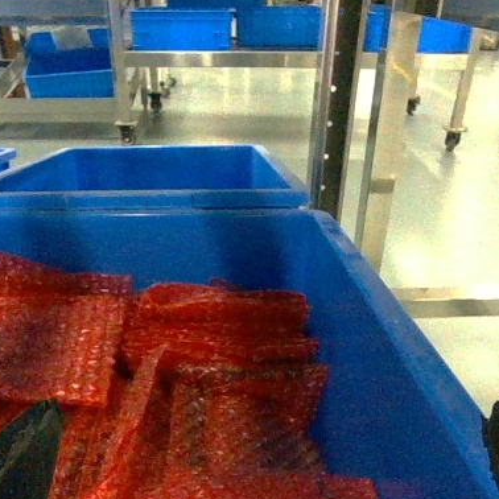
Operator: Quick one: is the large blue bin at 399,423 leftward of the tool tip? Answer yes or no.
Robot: no
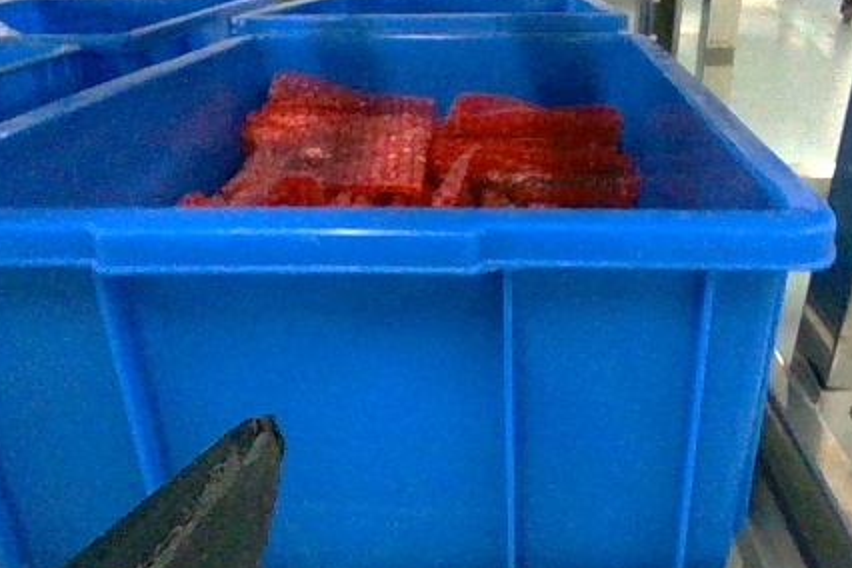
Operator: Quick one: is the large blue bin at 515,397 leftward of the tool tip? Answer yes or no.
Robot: yes
